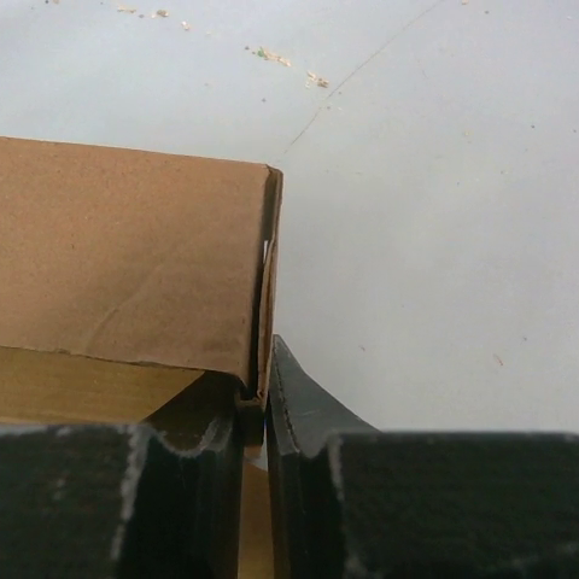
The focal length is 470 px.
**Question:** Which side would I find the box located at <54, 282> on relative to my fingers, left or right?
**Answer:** Left.

